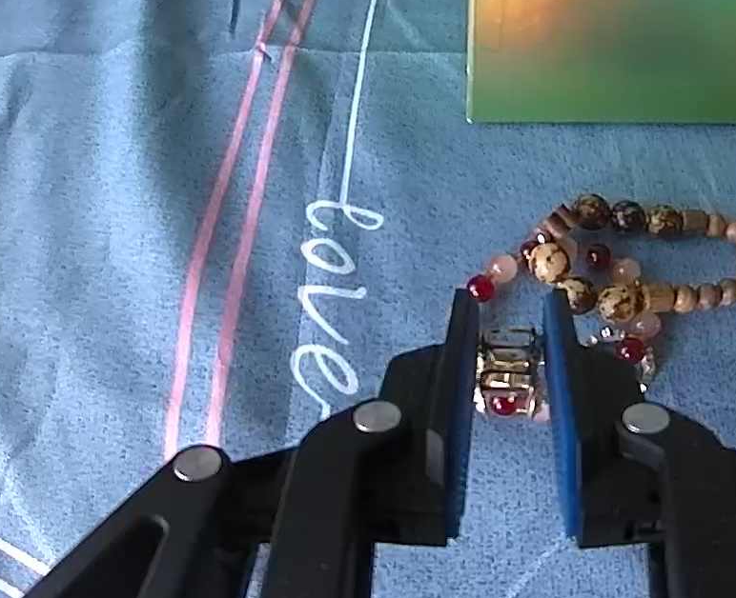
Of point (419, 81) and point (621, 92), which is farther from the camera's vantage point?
point (419, 81)

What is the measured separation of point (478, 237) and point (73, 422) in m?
0.145

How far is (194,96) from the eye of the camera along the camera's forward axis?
0.225 meters

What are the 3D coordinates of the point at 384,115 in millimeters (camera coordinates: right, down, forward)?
(5, -67, 208)

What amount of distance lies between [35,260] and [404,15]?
0.613 ft

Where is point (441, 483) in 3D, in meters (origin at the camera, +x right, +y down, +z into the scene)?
(0.009, 0.026, 0.078)

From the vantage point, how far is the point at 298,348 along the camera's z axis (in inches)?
6.79

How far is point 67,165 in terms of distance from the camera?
22.0 cm

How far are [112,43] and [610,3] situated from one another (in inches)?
9.09

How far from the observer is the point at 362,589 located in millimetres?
63

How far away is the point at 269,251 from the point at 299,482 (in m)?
0.122

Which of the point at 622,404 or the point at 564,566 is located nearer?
the point at 622,404

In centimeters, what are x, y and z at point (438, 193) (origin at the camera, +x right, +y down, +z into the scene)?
(2.3, -3.5, 19.0)

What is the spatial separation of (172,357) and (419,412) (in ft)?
0.359

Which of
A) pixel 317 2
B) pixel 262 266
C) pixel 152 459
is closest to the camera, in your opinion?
pixel 152 459

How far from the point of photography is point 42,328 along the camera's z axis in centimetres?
18.6

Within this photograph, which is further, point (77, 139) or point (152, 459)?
point (77, 139)

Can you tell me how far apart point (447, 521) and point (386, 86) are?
179mm

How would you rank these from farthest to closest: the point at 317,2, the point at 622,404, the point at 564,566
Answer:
1. the point at 317,2
2. the point at 564,566
3. the point at 622,404

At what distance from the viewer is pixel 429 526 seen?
0.246 ft

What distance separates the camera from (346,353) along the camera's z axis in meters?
0.170

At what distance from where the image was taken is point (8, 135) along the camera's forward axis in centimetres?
23.6

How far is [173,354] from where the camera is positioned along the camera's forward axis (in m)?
0.176
